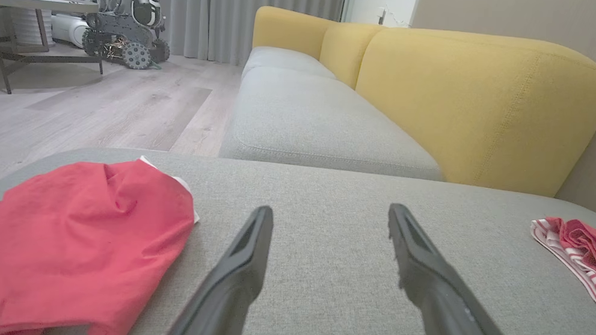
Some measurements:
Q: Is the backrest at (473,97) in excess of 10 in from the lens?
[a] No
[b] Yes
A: b
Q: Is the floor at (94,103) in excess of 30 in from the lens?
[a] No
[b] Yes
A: b
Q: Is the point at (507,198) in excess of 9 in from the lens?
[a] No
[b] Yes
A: b
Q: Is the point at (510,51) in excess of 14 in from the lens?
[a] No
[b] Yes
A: b
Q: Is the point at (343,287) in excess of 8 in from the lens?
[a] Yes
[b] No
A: a
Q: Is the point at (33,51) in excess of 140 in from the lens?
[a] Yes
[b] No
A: b
